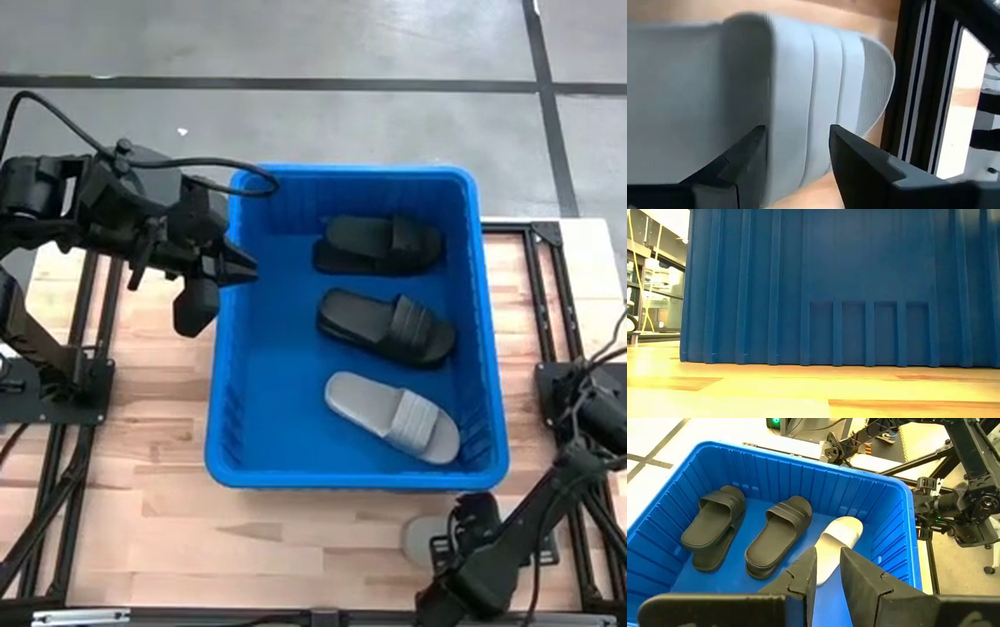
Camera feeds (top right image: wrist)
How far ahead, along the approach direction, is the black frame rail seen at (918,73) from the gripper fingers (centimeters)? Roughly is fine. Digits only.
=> 12
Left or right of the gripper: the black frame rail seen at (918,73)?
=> right
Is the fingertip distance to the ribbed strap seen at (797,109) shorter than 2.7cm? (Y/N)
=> Y
